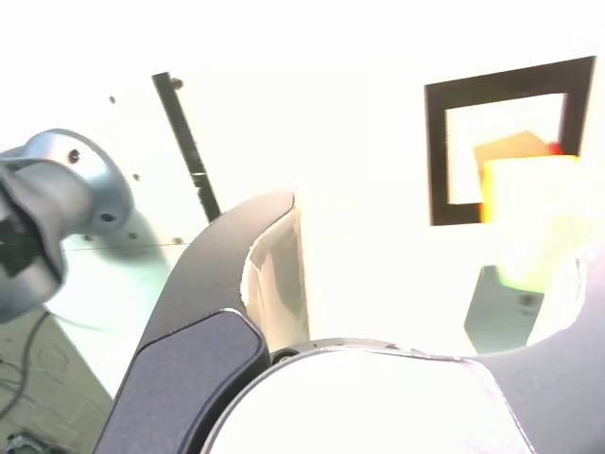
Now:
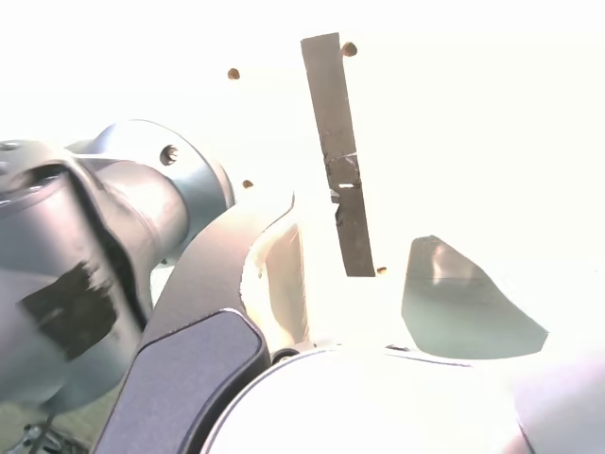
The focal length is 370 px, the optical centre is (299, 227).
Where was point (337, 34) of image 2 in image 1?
[168, 73]
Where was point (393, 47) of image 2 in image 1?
[206, 81]
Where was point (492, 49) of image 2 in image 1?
[262, 81]
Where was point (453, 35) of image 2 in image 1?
[238, 73]
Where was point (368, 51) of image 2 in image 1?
[191, 83]
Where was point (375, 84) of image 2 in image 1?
[201, 105]
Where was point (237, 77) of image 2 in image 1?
[114, 101]
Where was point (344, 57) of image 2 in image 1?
[176, 88]
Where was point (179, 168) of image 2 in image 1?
[82, 166]
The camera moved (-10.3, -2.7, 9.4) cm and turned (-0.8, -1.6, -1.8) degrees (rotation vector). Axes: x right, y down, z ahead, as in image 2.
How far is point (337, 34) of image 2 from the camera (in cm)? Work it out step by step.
In image 1: (168, 73)
Lens distortion: small
Without the rotation = (168, 73) rotated by (0.8, 1.6, 1.8) degrees = (184, 64)
Parallax in x = 184 - 337 = -153 px
Pixels from centre = 184 - 299 = -115 px
Depth = (focal length * move right - pixels from centre * move ahead) / parallax = (370 * (-10.3) - (-115) * 9.4) / (-153) = (-3811 - (-1081)) / (-153) = -2730 / (-153) = 17.8 cm
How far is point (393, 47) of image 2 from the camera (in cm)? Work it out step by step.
In image 1: (206, 81)
Lens distortion: small
Without the rotation = (206, 81) rotated by (0.8, 1.6, 1.8) degrees = (221, 73)
Parallax in x = 221 - 393 = -172 px
Pixels from centre = 221 - 299 = -78 px
Depth = (focal length * move right - pixels from centre * move ahead) / parallax = (370 * (-10.3) - (-78) * 9.4) / (-172) = (-3811 - (-733.2)) / (-172) = -3077.8 / (-172) = 17.9 cm
